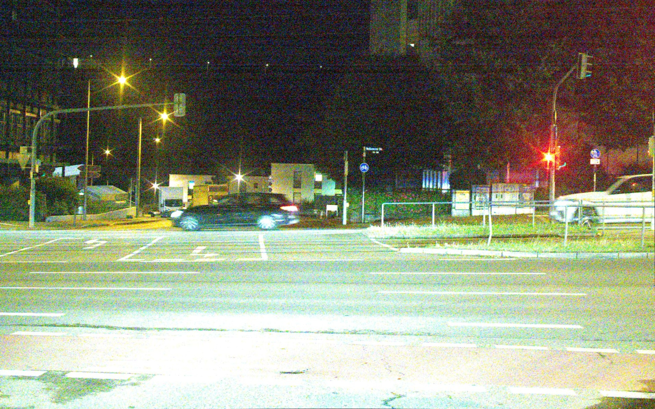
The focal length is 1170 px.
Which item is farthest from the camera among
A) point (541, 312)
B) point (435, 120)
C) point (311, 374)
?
point (435, 120)

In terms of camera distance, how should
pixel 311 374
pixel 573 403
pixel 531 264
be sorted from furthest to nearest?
1. pixel 531 264
2. pixel 311 374
3. pixel 573 403

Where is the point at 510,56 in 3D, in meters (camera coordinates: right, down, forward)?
(8.49, -6.53, 53.47)

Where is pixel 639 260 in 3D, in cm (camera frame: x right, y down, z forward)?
(615, 116, 2286)

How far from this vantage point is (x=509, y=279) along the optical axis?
19.3 meters

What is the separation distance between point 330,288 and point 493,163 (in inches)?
1350

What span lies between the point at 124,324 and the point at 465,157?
158ft

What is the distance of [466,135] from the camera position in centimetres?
5390

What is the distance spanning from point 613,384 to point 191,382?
3.49 metres

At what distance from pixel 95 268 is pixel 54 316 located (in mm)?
8093

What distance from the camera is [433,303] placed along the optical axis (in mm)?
15751

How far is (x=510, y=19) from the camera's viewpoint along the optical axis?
52.1 metres

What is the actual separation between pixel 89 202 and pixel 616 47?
3255 cm

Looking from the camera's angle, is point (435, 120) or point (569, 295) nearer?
point (569, 295)

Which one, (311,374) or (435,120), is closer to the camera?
(311,374)

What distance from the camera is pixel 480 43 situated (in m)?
63.2

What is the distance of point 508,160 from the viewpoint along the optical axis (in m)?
51.1

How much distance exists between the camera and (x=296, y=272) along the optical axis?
20.6m

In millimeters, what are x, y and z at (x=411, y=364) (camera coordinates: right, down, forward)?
(773, 1457, 10431)

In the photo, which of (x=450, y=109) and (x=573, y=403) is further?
(x=450, y=109)

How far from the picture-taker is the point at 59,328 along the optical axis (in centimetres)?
1271

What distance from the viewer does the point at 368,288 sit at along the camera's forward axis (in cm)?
1759

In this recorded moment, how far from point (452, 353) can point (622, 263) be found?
39.0ft
